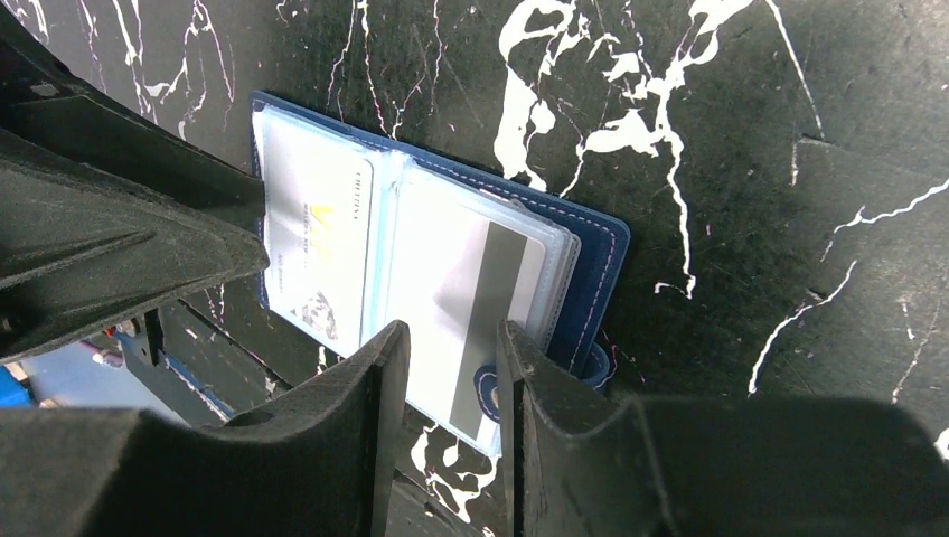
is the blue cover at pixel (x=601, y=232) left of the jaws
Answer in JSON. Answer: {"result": false}
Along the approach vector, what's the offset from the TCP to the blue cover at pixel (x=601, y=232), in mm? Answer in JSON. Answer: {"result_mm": 15}
